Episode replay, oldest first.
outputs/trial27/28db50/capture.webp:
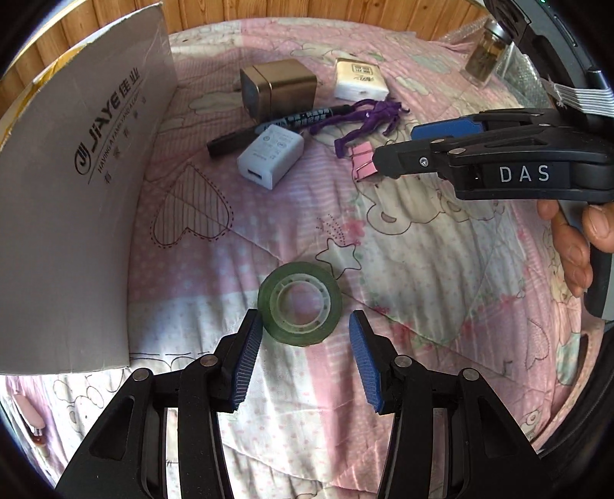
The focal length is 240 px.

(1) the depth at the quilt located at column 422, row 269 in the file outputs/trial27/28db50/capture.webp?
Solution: About 6.0 inches
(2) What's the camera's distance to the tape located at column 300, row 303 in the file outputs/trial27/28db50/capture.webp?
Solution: About 5.4 inches
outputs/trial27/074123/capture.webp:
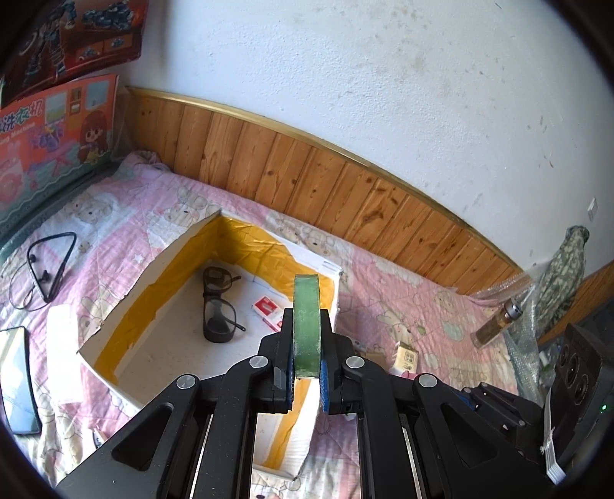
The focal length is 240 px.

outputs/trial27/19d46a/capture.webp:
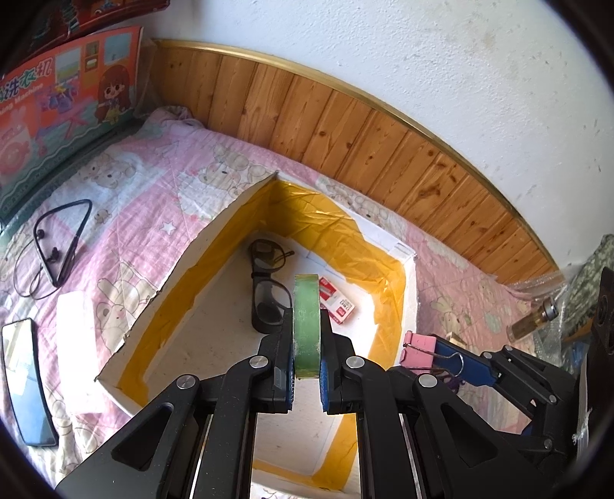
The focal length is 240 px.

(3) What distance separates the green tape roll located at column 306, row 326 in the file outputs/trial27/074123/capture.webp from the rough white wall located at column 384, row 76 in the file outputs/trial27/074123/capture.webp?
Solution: About 22.5 inches
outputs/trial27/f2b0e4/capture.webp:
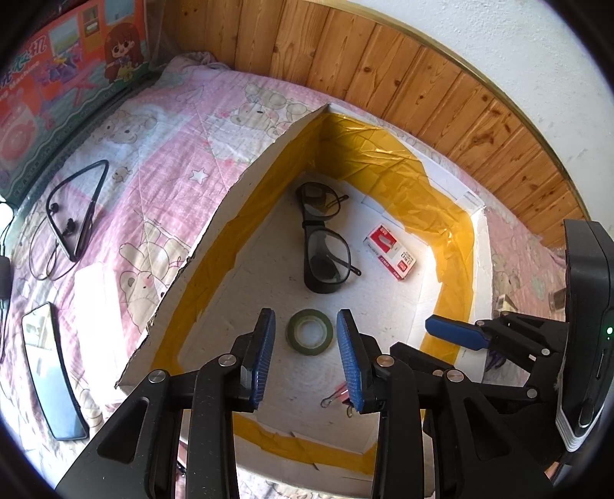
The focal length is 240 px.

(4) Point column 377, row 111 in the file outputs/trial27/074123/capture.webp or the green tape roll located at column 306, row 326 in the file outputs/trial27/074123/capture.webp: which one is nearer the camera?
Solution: The green tape roll located at column 306, row 326 in the file outputs/trial27/074123/capture.webp
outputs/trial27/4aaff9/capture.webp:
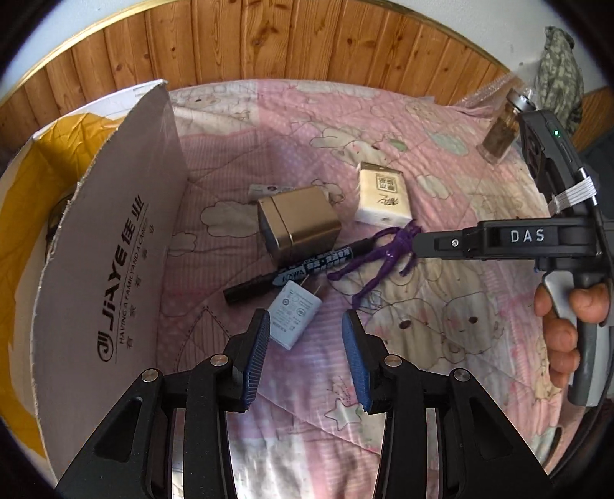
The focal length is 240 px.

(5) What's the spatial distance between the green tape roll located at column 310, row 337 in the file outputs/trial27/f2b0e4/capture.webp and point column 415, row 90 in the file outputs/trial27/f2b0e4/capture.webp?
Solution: About 19.2 inches
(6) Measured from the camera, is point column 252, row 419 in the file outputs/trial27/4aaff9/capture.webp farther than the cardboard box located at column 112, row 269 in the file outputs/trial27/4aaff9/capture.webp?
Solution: Yes
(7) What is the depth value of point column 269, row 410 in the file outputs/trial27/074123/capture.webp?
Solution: About 2.7 inches
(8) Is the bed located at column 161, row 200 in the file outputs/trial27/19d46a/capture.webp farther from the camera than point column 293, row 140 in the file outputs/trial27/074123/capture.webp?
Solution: No
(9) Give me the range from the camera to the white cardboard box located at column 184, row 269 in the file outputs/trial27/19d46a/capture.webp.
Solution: About 7.7 inches
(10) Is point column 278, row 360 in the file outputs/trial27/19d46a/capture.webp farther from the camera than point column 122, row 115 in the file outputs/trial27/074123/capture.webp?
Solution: No
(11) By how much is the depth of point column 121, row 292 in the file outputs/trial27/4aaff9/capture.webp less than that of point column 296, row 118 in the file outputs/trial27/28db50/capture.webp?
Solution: 2.6 inches
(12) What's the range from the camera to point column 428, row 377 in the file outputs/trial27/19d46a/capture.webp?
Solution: About 2.6 inches
